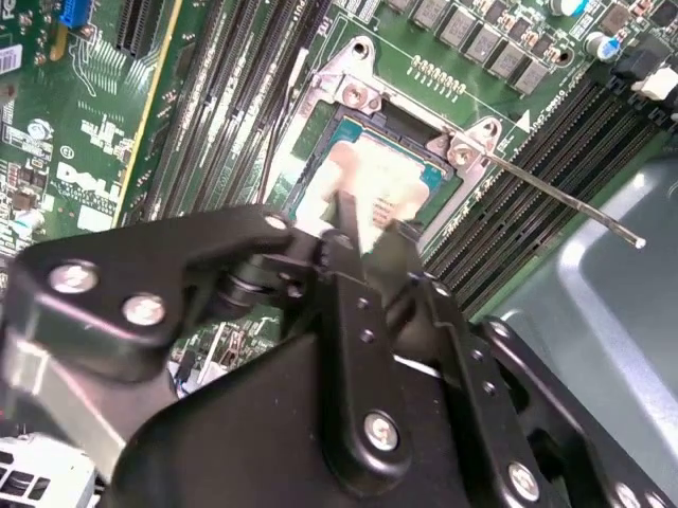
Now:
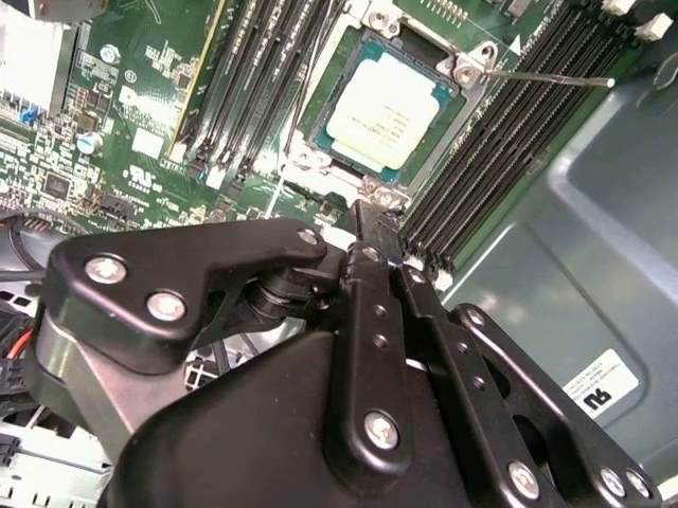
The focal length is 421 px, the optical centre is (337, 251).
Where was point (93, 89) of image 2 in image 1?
[26, 165]
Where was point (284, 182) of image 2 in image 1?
hidden
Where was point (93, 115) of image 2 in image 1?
[29, 193]
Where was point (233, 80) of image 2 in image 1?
[186, 157]
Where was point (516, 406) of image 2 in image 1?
on the gripper
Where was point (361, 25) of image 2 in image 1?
[334, 101]
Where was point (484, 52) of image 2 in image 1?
[486, 128]
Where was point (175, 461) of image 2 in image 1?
on the gripper
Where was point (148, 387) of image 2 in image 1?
on the gripper
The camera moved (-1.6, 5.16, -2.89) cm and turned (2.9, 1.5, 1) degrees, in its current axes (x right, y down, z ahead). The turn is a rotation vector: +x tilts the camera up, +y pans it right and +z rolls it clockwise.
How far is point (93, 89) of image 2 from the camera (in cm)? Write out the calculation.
Match in image 1: (26, 165)
Lens distortion: small
Corrected for the turn = (26, 165) rotated by (-2.9, -1.5, -1) degrees = (10, 191)
Parallax in y = 191 - 89 = 102 px
Pixels from centre = 191 - 251 = -60 px
Depth = (focal length · move down - pixels from centre · move ahead) / parallax = (421 · 5.16 - (-60) · (-2.89)) / 102 = (2172.36 - 173.4) / 102 = 1998.96 / 102 = 19.6 cm
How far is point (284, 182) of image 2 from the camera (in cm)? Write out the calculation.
Match in image 1: hidden, so can't triangulate
Depth by eye ≈ 22.1 cm
